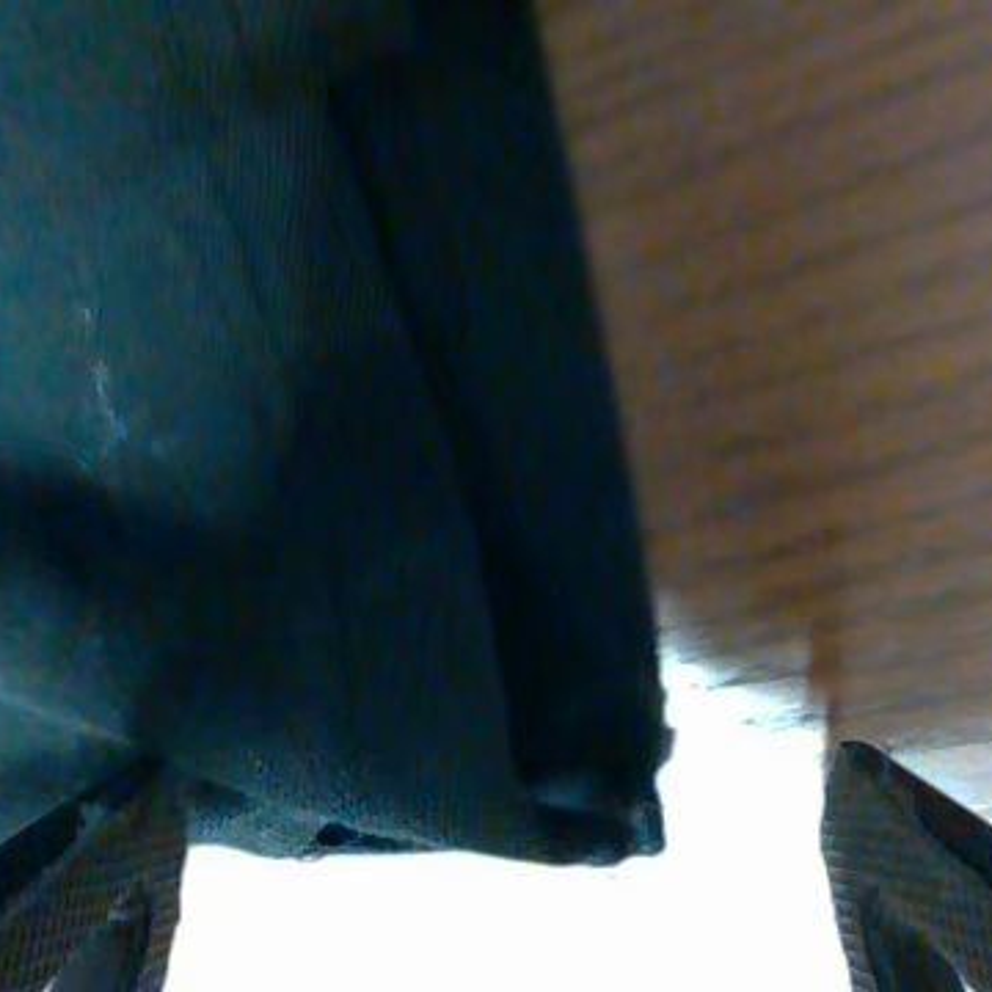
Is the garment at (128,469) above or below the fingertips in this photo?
Above
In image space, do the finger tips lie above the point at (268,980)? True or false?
True
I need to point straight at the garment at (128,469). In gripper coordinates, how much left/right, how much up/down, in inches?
left: 1.5; up: 1.4
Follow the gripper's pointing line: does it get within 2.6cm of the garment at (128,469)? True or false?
False
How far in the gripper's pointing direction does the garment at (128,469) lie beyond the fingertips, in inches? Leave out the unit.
0.5
